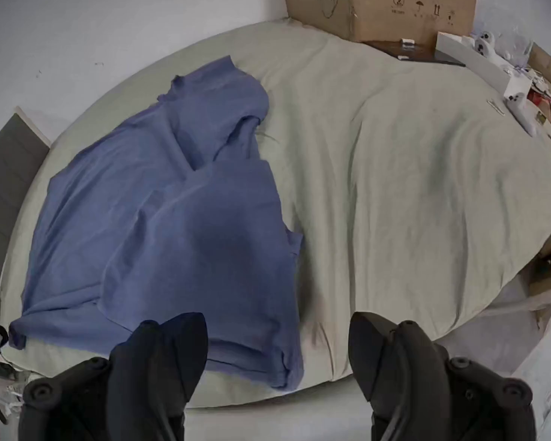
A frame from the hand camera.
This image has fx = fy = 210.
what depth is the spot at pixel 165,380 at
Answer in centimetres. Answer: It's 5.9 cm away.
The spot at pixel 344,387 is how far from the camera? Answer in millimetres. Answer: 127 mm from the camera.
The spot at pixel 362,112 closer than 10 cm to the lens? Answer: no
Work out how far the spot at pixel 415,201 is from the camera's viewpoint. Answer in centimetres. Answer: Maybe 18.3 cm.
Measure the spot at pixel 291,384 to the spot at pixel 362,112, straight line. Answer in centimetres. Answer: About 32.0 cm.
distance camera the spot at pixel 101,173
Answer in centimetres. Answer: Around 32.6 cm.
